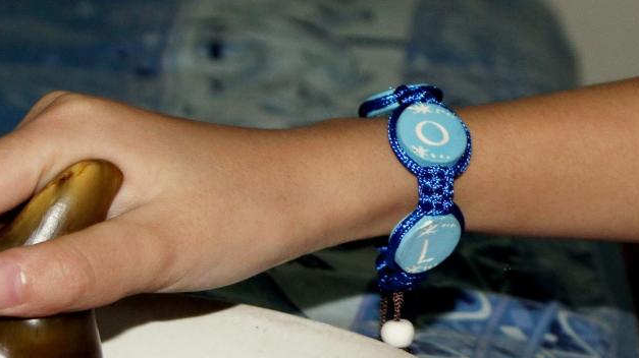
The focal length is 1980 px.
1. What's the range from the camera to the blue beaded bracelet near column 436, row 204? A rough figure will do.
The blue beaded bracelet near column 436, row 204 sits 0.65 m from the camera.
2. If I'm looking through this camera, how far away is the point at column 119, row 339? A rough figure will do.
The distance from the camera to the point at column 119, row 339 is 0.63 m.
3. Along the viewing direction, how far away is the point at column 189, row 220? A rough figure will do.
From the lens, the point at column 189, row 220 is about 0.58 m away.
4. camera to the point at column 245, row 200 distance pls
A rough figure will do.
The distance from the camera to the point at column 245, row 200 is 0.59 m.
5. How far would I have to move to get from the point at column 460, row 121 to the blue beaded bracelet near column 436, row 204 in a straight line? A rough figure will do.
A straight line from the point at column 460, row 121 to the blue beaded bracelet near column 436, row 204 would be 0.03 m long.
6. Please report the distance between the lens and the point at column 460, row 121. A rough figure will do.
The camera sees the point at column 460, row 121 at a depth of 0.66 m.
